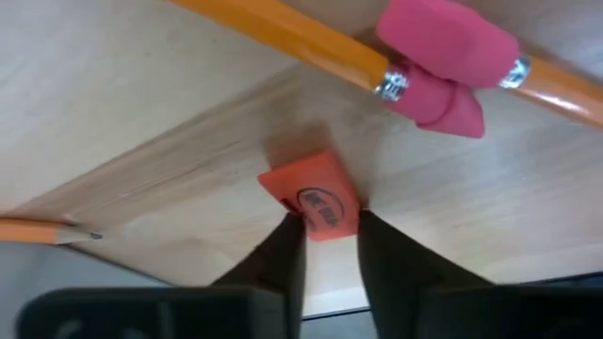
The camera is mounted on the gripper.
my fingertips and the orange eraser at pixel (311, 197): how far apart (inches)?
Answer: ~0.9 in
